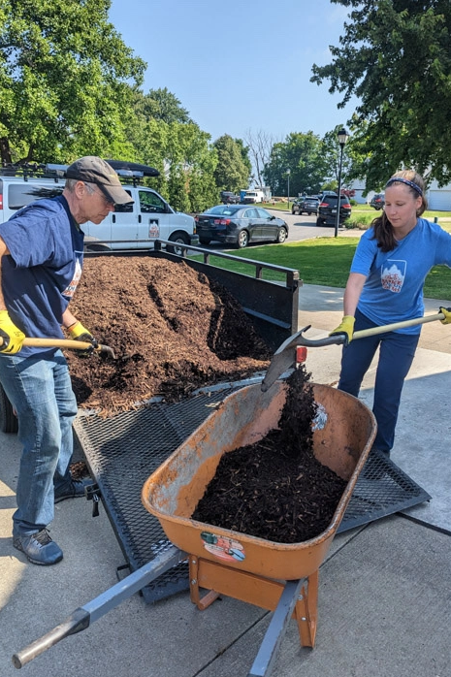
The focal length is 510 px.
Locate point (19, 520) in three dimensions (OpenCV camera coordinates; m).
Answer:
(-1.11, 0.98, 2.75)

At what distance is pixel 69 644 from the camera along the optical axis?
7.25 ft

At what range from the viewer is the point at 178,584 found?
2494mm

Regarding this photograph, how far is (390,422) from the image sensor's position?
11.7 ft

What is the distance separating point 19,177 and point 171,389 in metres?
9.37

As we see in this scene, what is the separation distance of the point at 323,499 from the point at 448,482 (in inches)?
58.6

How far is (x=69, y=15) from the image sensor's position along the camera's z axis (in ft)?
69.4

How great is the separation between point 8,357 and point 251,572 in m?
1.49

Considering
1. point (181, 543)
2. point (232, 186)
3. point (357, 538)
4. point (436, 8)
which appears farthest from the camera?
point (232, 186)

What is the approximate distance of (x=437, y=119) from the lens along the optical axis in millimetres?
11468

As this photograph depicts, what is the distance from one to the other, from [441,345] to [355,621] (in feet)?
17.0

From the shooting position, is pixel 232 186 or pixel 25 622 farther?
pixel 232 186

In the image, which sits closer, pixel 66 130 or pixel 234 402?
pixel 234 402

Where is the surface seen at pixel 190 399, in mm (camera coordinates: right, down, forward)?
(-256, 443, 3748)

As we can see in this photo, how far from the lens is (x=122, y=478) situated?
9.62 feet

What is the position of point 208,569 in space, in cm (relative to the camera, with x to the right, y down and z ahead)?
(-7, 97, 215)

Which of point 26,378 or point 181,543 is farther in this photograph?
point 26,378

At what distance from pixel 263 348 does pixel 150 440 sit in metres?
1.65

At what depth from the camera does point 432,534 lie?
2979 millimetres

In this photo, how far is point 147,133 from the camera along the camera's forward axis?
3407cm

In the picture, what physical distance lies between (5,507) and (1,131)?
809 inches

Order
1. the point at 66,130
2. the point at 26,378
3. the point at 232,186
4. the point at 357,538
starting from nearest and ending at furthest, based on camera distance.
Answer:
the point at 26,378 < the point at 357,538 < the point at 66,130 < the point at 232,186

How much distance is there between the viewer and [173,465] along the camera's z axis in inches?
91.3
